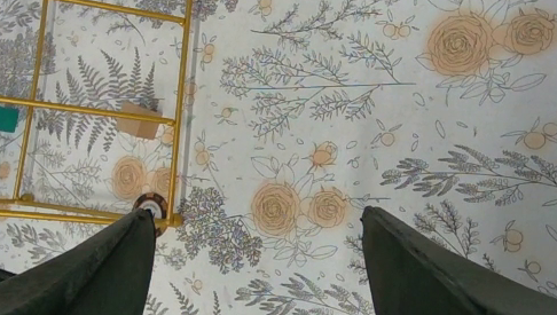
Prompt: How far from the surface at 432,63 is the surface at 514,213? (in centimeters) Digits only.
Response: 11.0

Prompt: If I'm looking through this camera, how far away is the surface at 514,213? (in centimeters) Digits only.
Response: 30.7

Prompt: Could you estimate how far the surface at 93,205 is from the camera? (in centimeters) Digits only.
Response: 45.4

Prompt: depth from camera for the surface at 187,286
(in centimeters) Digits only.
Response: 40.2

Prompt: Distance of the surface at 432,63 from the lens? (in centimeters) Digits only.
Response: 33.7

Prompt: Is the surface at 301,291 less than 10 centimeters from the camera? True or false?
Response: False

